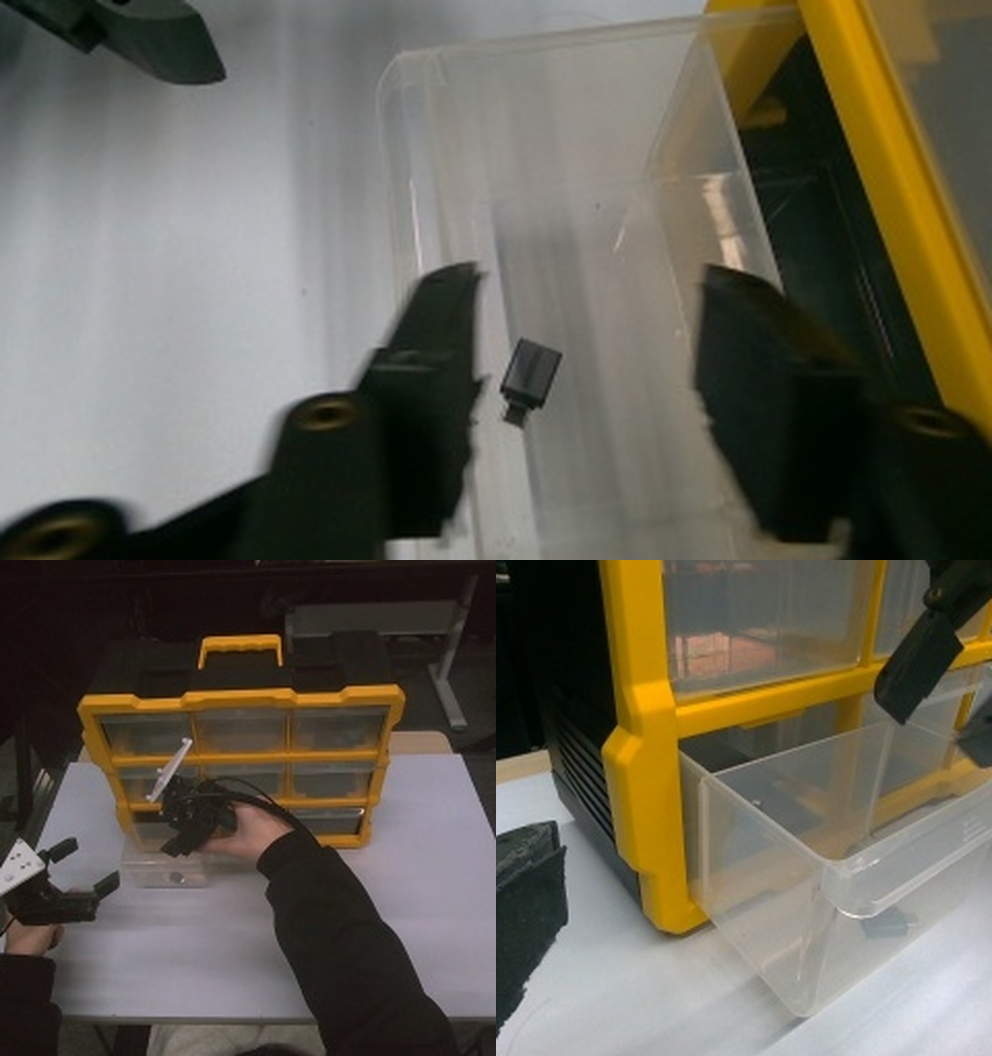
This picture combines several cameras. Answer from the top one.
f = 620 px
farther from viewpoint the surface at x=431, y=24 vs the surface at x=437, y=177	the surface at x=431, y=24
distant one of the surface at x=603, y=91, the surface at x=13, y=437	the surface at x=13, y=437
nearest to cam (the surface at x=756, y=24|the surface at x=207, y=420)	the surface at x=756, y=24
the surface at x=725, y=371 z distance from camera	9.0 centimeters
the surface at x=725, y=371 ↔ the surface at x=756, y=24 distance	9.5 centimeters
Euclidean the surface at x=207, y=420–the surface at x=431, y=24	18.2 centimeters
